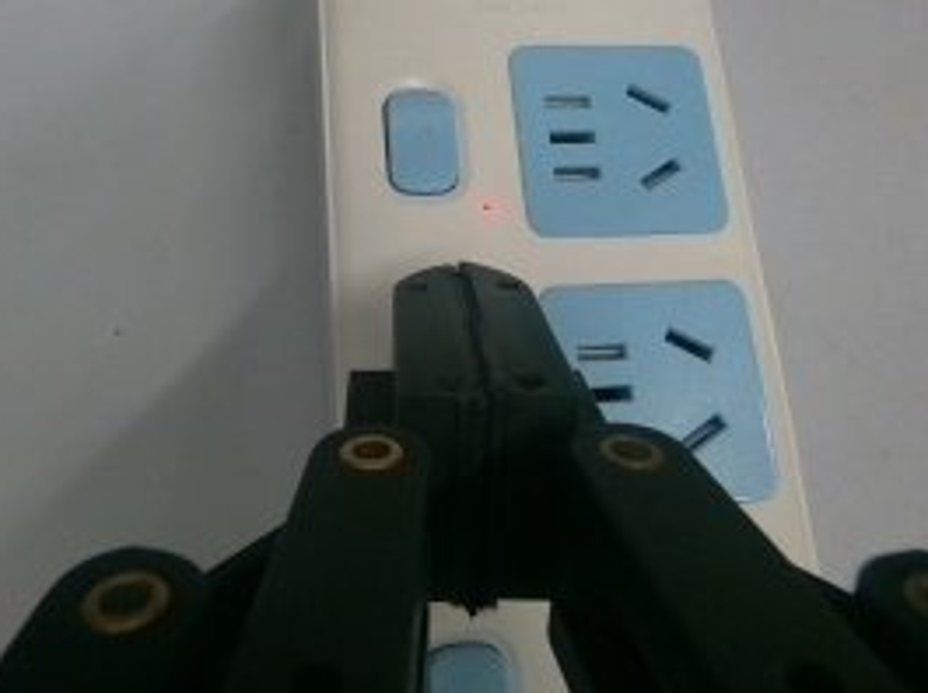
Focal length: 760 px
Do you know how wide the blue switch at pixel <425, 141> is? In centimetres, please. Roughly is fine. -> Approximately 1 cm
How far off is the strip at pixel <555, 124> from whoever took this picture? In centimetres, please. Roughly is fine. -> Approximately 13 cm
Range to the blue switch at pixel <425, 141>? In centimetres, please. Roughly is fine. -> Approximately 13 cm
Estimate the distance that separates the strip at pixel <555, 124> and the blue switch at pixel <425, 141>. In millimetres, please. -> Approximately 22 mm
